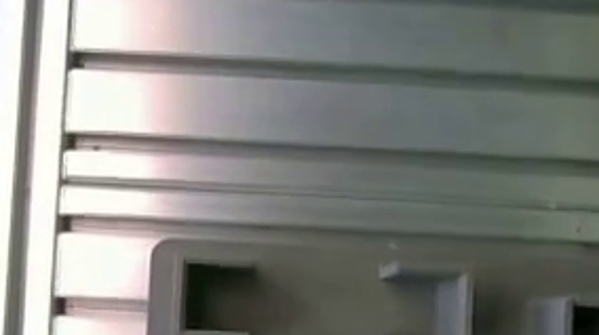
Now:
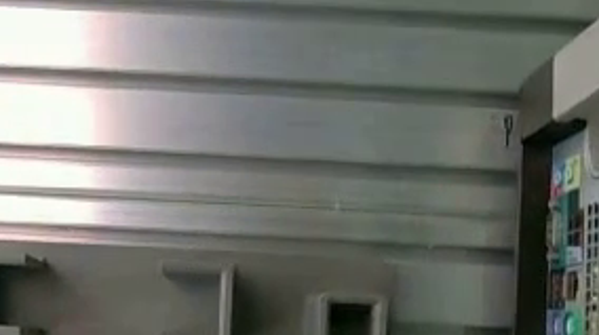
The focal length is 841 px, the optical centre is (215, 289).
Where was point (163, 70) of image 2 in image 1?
[375, 63]
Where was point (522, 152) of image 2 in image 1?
out of view
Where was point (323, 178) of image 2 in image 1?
[539, 176]
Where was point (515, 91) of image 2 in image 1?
out of view
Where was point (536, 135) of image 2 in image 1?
out of view
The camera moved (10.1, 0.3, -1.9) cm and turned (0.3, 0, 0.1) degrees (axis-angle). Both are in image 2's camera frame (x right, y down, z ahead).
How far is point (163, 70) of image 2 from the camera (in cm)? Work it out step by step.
Match in image 1: (375, 63)
Lens distortion: small
Corrected for the turn = (375, 63) rotated by (-0.3, 0, -0.1) degrees = (374, 67)
Shift in x = 374 - 163 = 211 px
Pixels from centre = 374 - 215 = 159 px
Depth = (focal length * move right - pixels from centre * move ahead) / shift = (841 * 10.1 - 159 * (-1.9)) / 211 = (8494.1 - (-302.1)) / 211 = 8796.2 / 211 = 41.7 cm
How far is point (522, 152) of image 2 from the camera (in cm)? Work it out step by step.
Match in image 1: out of view, so can't triangulate
Depth by eye ≈ 40.4 cm
